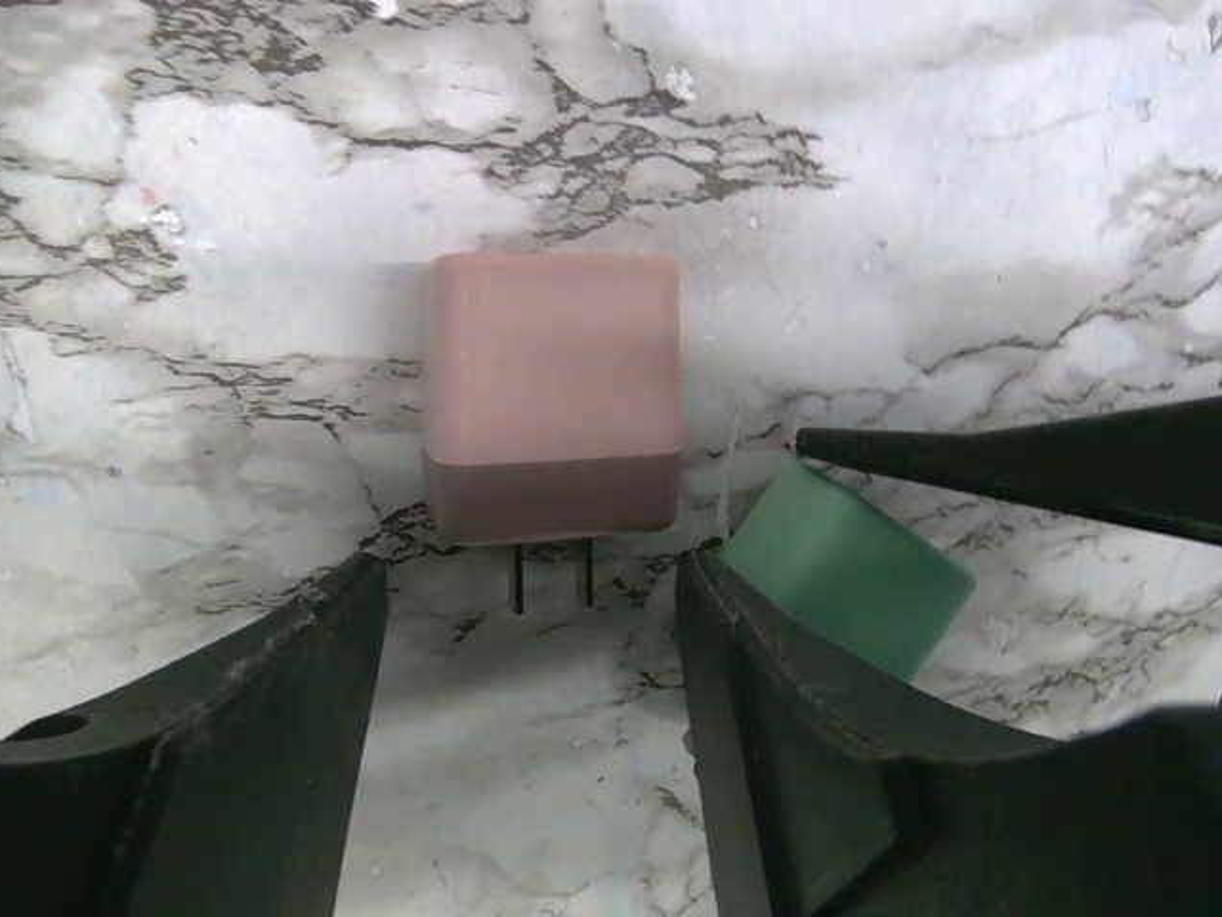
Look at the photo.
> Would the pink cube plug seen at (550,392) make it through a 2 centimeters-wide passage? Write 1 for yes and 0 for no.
0
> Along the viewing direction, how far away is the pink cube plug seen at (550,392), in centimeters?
12.6 centimeters.
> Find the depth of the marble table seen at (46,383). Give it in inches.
5.2 inches.
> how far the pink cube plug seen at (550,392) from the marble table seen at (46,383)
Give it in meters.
0.081 meters.
